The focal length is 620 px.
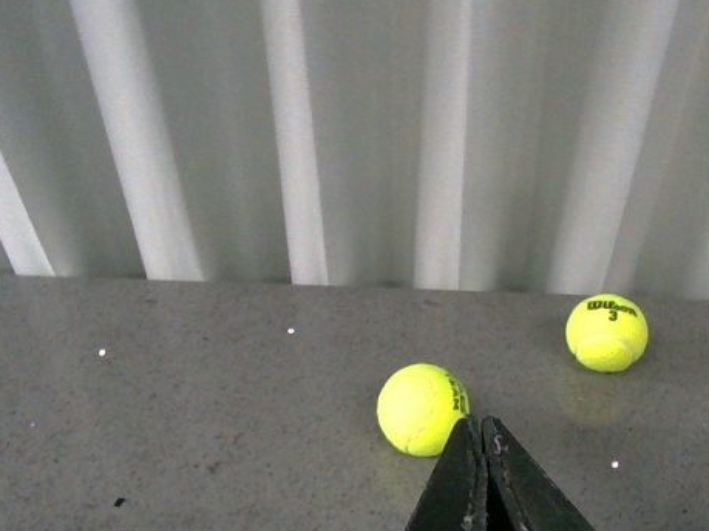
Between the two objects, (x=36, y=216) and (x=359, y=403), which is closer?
(x=359, y=403)

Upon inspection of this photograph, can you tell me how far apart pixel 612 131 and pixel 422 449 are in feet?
1.100

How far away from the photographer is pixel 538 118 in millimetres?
561

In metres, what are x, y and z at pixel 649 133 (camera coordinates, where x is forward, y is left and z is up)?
(0.541, -0.265, 0.119)

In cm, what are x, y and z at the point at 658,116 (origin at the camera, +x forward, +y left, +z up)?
(53.5, -27.1, 13.3)

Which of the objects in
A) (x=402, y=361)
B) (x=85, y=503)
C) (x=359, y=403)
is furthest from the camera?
(x=402, y=361)

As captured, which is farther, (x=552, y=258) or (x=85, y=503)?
(x=552, y=258)

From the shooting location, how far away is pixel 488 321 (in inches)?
23.77

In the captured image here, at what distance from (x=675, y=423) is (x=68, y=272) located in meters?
0.615

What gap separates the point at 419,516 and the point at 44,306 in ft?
2.082

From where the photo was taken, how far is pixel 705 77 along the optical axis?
0.528m

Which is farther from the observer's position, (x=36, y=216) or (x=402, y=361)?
(x=36, y=216)

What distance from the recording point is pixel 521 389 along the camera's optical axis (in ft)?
1.683

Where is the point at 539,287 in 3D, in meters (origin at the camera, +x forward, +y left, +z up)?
(0.656, -0.202, -0.024)

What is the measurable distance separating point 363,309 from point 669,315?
31.9cm

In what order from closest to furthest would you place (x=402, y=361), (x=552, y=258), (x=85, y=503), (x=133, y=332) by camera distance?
1. (x=85, y=503)
2. (x=402, y=361)
3. (x=133, y=332)
4. (x=552, y=258)

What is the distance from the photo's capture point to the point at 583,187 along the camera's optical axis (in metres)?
0.581

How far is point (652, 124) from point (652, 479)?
30.9 centimetres

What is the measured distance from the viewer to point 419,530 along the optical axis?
0.070 m

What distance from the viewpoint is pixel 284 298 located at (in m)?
0.640

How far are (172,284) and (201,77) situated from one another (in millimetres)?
214

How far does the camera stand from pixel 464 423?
94mm

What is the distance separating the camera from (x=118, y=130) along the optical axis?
0.584 meters
